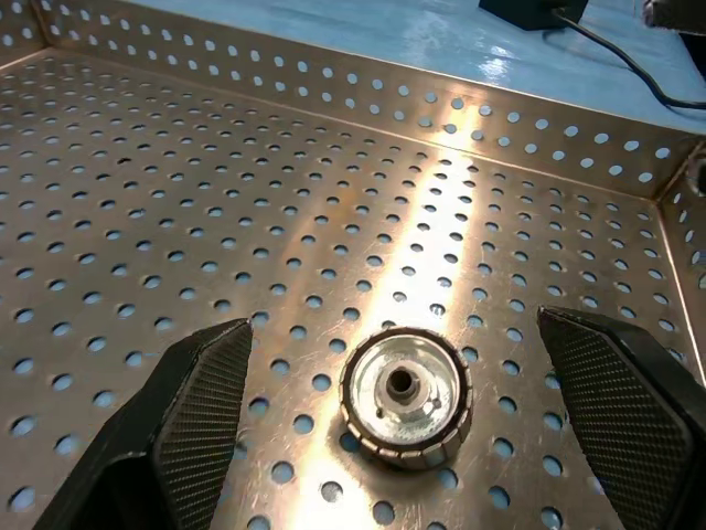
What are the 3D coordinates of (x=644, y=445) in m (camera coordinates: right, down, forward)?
(0.044, 0.027, 0.066)

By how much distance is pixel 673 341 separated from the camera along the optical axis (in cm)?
18.7

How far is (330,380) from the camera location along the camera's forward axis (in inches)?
6.40

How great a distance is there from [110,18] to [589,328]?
33.6 cm

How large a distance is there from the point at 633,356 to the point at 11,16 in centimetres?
38.5

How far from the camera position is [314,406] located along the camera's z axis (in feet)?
0.507

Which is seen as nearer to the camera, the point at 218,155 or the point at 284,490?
the point at 284,490

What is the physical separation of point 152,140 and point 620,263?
26.3 centimetres

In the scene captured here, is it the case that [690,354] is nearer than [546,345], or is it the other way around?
[546,345]

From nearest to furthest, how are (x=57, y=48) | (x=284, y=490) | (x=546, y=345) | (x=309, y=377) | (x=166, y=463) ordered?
(x=166, y=463) < (x=546, y=345) < (x=284, y=490) < (x=309, y=377) < (x=57, y=48)

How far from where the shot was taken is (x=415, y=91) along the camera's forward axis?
0.834 feet

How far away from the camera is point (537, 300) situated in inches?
7.72

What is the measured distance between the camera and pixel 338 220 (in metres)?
0.223

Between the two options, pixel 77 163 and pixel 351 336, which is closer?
pixel 351 336

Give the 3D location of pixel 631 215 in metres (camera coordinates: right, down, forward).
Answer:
(0.154, -0.029, 0.242)

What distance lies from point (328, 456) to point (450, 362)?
5.1cm

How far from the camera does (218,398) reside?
0.271 feet

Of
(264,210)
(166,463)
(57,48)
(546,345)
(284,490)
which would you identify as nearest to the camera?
(166,463)

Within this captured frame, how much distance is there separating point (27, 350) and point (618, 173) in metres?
0.299

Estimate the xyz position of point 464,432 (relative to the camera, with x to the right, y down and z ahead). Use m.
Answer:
(0.035, 0.052, 0.138)

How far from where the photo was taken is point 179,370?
73mm

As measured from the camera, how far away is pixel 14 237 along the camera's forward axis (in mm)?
196

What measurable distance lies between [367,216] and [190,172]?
0.330 ft
